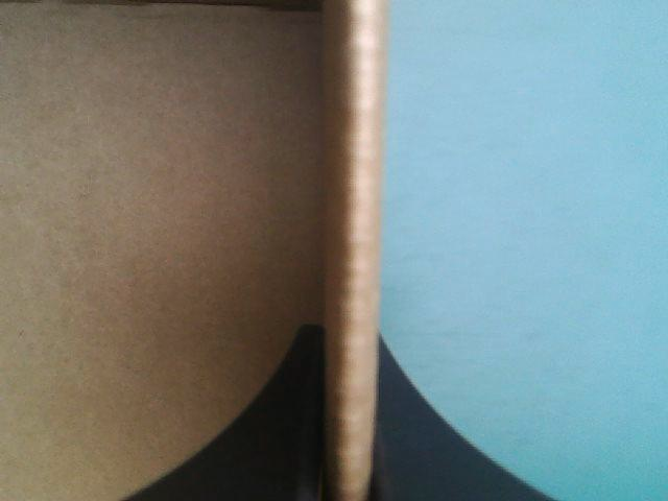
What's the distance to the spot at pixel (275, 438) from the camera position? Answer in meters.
0.074
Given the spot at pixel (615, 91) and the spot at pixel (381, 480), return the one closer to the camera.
spot at pixel (381, 480)
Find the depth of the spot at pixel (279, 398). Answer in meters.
0.086
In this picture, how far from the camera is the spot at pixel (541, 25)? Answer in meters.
0.208
